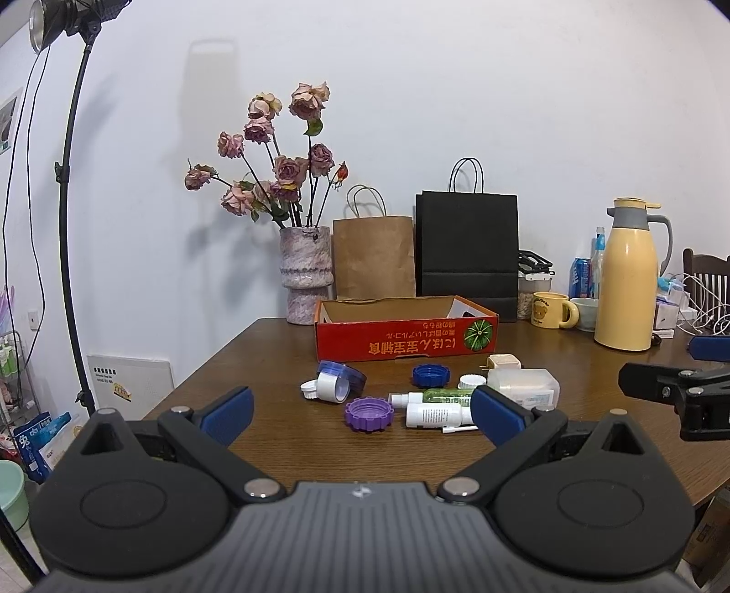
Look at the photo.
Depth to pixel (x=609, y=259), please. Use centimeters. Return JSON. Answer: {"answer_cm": 56.2}
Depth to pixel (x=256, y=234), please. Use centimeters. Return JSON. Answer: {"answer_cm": 90.6}
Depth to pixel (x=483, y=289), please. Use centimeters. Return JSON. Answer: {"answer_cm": 80.9}
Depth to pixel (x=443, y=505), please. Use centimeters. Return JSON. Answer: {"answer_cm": 5.4}
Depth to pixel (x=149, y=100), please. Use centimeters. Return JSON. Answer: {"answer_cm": 81.4}
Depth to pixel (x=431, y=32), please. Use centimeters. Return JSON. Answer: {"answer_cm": 77.9}
